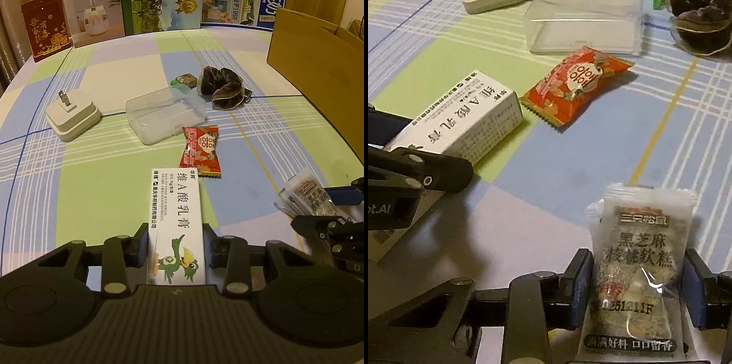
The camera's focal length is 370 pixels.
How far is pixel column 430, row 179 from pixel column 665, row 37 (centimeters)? 19.7 cm
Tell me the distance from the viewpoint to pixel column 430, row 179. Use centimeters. 17.5 cm
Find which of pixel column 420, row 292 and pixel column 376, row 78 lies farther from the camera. Pixel column 376, row 78
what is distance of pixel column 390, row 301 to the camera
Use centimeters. 18.6 cm
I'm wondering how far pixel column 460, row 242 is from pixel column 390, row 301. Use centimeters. 5.3 cm
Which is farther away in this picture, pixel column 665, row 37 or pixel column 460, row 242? Pixel column 665, row 37
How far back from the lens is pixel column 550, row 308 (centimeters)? 9.8 cm
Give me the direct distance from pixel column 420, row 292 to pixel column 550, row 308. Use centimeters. 11.5 cm
